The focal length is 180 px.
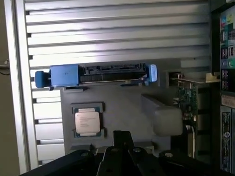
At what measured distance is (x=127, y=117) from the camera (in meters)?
0.326

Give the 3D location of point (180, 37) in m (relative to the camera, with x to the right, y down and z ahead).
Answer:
(0.111, -0.089, 0.328)

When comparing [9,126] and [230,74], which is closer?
[230,74]

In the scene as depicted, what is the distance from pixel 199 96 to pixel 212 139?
7.8cm

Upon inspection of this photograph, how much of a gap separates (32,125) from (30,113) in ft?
0.070

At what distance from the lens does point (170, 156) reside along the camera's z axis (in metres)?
0.106

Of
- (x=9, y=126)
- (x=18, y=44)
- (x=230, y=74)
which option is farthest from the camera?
(x=9, y=126)

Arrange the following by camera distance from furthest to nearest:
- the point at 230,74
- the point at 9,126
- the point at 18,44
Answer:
the point at 9,126
the point at 18,44
the point at 230,74

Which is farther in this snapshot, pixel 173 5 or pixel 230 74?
pixel 173 5

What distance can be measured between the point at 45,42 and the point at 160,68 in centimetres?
20.9

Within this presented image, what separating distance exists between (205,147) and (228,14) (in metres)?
0.227

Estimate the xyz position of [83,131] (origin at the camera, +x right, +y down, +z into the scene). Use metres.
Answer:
(-0.059, 0.074, 0.309)

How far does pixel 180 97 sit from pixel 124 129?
11.0cm

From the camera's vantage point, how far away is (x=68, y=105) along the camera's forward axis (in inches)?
12.51

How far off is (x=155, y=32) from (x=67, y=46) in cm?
15.8

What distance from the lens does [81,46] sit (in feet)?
1.052

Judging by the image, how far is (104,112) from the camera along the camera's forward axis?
0.323 meters

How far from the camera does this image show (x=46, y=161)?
0.333 m

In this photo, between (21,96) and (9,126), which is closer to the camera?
(21,96)

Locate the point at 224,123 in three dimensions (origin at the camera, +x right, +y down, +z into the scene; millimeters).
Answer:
(182, 61, 323)

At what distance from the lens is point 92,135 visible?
0.312 metres

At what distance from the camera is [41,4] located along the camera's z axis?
30.9 cm

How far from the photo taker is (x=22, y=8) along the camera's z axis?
30.6 centimetres
